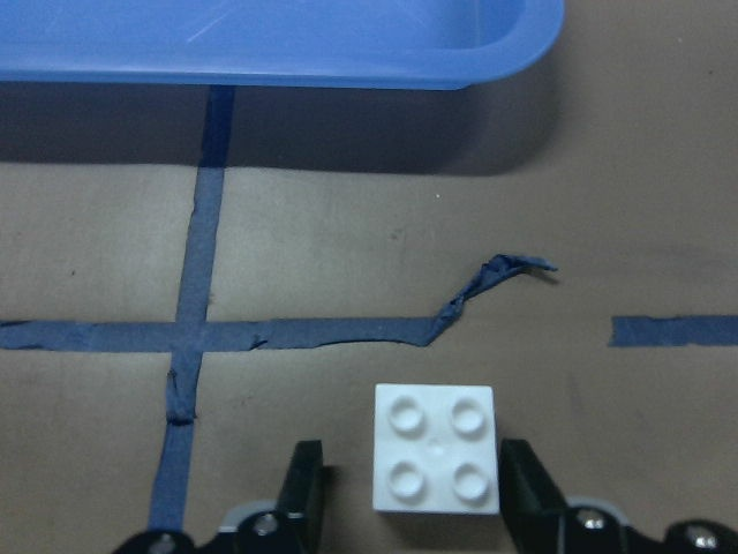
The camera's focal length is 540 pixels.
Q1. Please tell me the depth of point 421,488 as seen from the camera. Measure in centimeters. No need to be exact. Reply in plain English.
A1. From the viewpoint of this photo, point 421,488 is 14 cm away.

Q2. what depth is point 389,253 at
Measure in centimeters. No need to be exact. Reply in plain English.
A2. The distance between the lens and point 389,253 is 18 cm.

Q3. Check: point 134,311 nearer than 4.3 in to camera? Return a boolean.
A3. false

